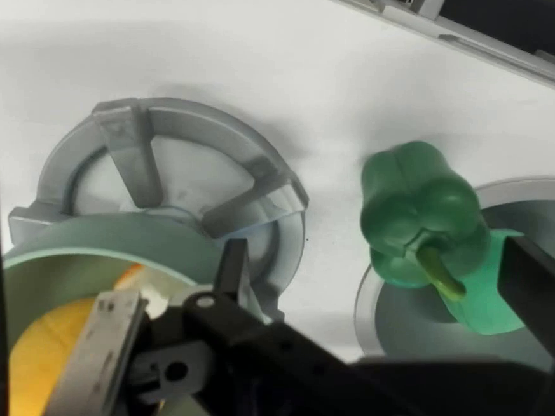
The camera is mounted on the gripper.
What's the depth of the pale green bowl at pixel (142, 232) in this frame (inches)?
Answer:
7.0
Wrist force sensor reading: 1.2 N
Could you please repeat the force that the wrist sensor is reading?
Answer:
1.2 N
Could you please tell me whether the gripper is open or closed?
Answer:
It is open.
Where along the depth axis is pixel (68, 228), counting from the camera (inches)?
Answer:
7.1
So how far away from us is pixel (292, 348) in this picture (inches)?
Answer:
3.5
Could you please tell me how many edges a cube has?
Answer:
A cube has twelve edges.
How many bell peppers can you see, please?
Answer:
Just one.
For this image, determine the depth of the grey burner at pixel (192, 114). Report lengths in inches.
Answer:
7.7
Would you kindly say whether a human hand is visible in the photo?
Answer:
No, it isn't.
